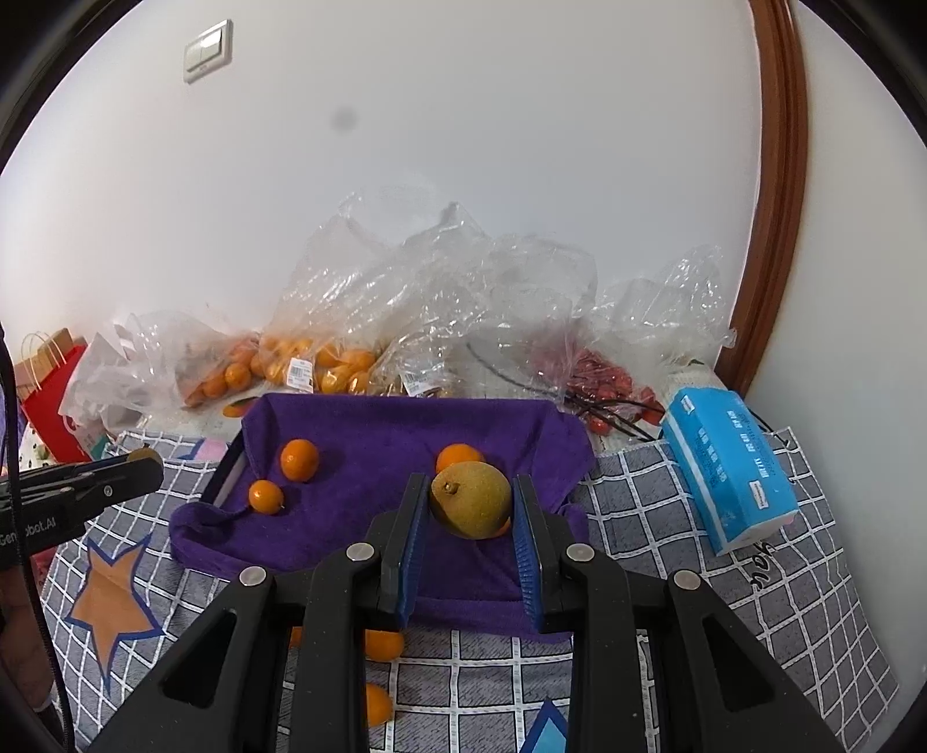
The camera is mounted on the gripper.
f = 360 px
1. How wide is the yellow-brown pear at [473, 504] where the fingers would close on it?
My estimate is 25 millimetres.
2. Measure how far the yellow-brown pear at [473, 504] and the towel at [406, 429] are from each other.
Close to 266 millimetres.
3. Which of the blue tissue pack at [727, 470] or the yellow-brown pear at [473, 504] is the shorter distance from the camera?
The closer one is the yellow-brown pear.
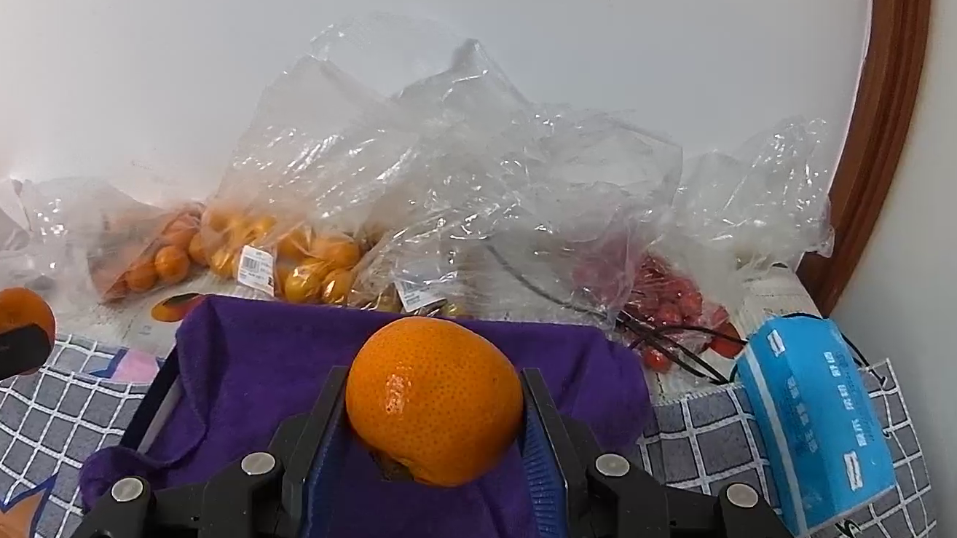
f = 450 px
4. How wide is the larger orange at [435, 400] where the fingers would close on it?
My estimate is 41 millimetres.
